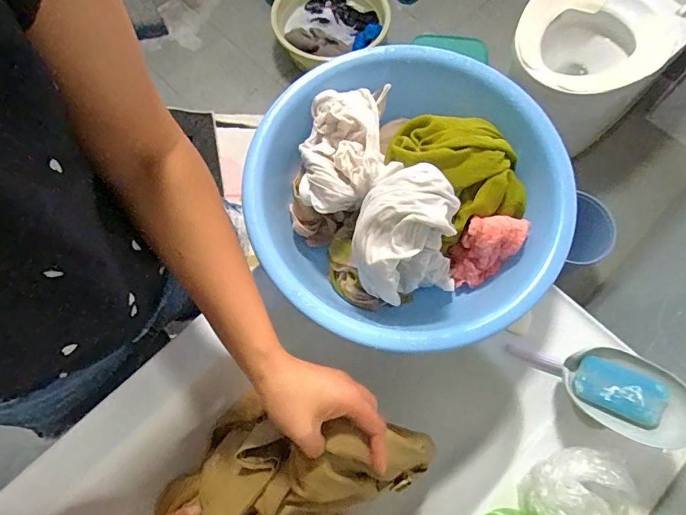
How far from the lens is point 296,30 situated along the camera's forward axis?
1.475 metres

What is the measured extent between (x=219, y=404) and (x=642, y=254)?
49.88 inches

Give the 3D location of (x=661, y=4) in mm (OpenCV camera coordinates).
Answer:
(733, -583, 1053)

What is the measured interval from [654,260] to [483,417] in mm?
1001

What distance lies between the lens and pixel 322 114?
1.617 ft

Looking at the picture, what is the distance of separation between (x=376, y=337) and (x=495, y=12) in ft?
5.084

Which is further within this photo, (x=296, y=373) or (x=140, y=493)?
(x=140, y=493)

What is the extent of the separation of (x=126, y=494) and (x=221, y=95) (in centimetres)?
139.1

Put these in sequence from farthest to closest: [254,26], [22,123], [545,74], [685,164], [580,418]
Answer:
1. [254,26]
2. [685,164]
3. [545,74]
4. [580,418]
5. [22,123]

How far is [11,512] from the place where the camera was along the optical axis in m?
0.433

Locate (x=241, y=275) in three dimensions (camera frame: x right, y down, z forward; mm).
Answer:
(-88, 15, 382)

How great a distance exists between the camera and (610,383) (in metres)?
0.445

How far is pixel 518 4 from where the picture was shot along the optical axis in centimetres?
151.1

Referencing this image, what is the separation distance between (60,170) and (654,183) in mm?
1602

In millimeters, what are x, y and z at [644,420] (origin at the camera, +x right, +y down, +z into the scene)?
(281, 152, 416)

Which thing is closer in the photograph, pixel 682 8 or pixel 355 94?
pixel 355 94

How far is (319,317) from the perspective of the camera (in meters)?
0.435

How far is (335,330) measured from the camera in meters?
0.432

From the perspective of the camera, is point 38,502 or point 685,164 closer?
point 38,502

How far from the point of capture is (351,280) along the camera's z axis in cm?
50.9

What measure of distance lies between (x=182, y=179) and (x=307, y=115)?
0.730 ft

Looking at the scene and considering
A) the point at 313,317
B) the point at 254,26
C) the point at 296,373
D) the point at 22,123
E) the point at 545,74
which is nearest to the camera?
the point at 22,123

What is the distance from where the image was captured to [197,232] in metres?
0.358
